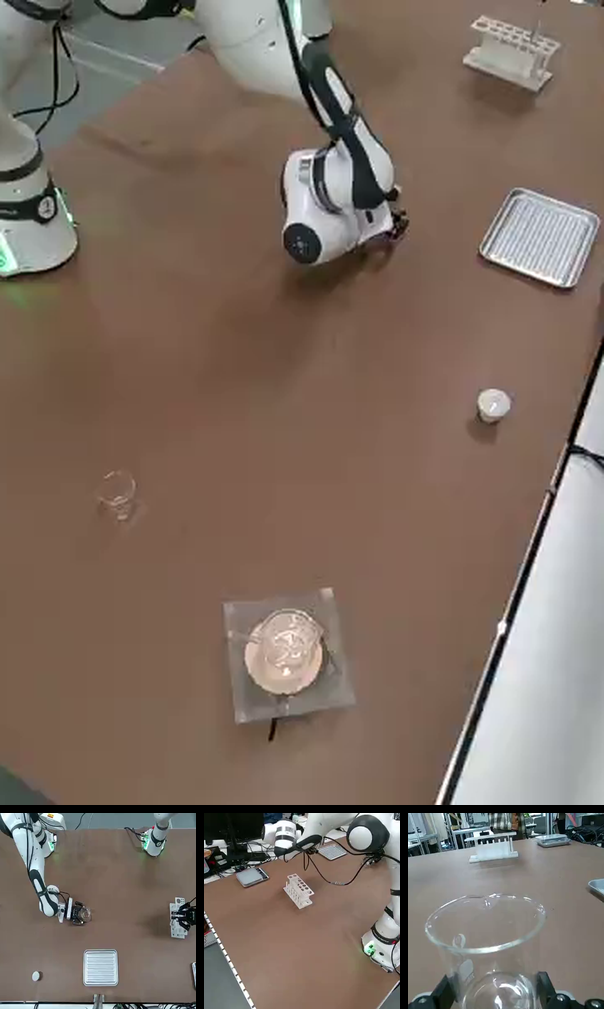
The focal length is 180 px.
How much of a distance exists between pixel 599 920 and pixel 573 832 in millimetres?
932

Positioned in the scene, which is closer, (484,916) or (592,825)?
(484,916)

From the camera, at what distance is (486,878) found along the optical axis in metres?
0.544

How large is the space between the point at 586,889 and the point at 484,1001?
0.324 meters

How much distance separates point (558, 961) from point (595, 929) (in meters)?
0.088

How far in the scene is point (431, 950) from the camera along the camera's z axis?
0.827ft

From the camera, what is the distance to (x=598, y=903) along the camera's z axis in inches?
12.43

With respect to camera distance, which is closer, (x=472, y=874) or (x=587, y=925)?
(x=587, y=925)

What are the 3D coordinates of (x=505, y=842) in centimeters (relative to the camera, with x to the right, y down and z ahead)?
(-0.1, -30.3, 77.9)

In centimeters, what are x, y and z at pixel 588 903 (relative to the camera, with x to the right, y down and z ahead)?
(15.2, -1.3, 31.9)

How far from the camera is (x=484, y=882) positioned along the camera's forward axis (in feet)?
1.672

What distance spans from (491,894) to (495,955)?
272 mm

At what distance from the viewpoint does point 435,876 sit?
66.4 cm

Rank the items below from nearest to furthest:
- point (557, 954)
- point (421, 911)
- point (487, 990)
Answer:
point (487, 990), point (557, 954), point (421, 911)

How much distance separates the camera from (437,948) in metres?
0.256

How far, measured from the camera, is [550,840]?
923 millimetres

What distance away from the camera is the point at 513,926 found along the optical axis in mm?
175

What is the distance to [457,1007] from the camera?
0.542ft

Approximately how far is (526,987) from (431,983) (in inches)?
4.41

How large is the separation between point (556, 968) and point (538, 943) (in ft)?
0.151

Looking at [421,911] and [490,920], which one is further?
[421,911]

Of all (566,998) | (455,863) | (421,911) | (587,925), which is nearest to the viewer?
(566,998)

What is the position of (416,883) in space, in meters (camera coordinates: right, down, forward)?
(-0.305, -0.093, 0.596)
